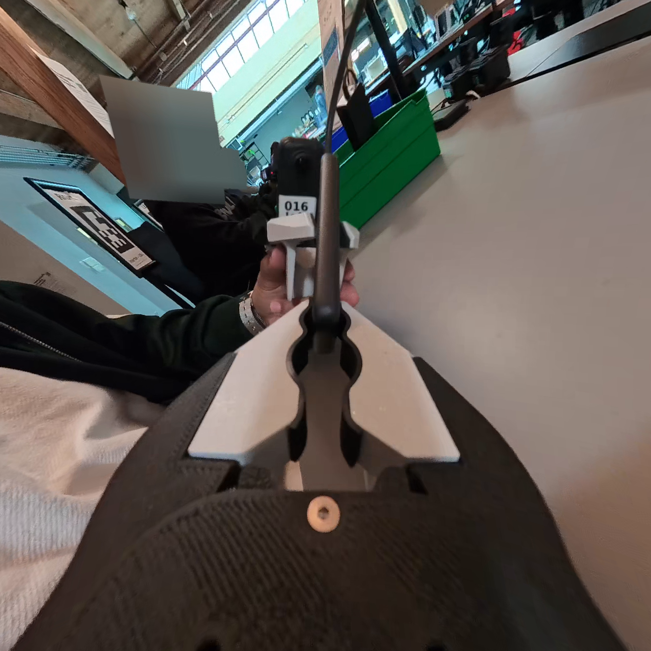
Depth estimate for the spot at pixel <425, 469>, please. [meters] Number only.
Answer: 0.061
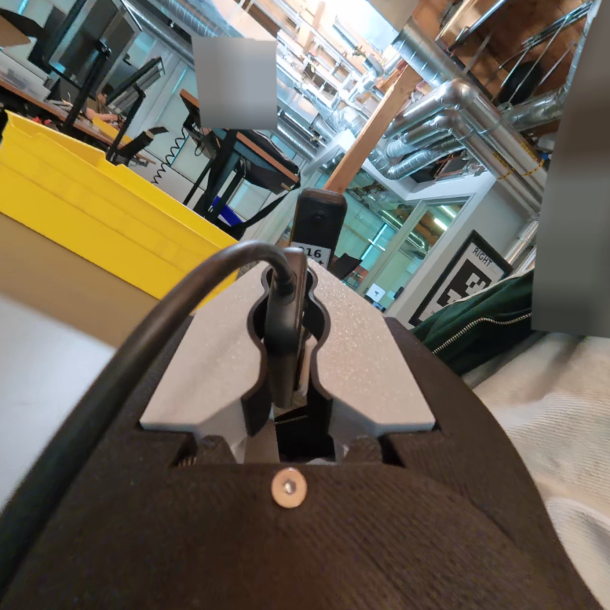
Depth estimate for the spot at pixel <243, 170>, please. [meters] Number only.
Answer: 2.327
